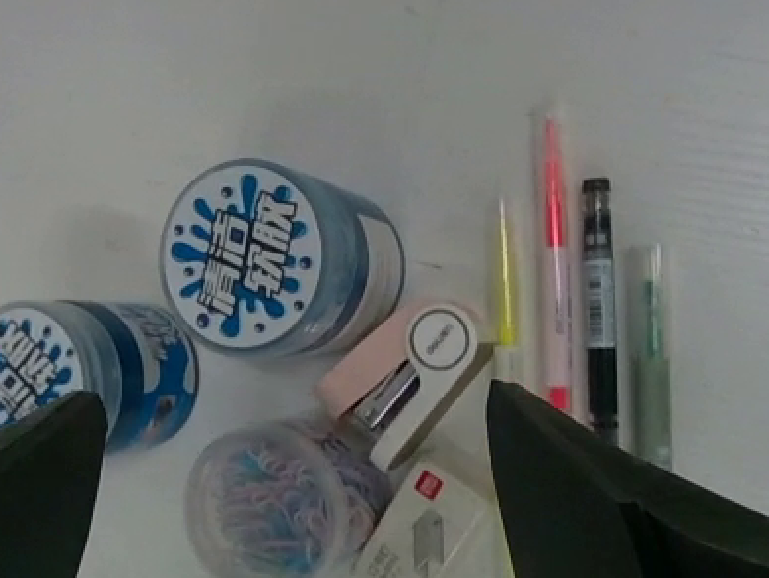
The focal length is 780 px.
Would the blue jar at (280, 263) have to move rightward in the image to sit directly above or below the pink stapler? Answer: yes
If a bug swapped left and right in a detector, which object would it wrongly call the right one, the blue jar or the pink stapler? Answer: the blue jar
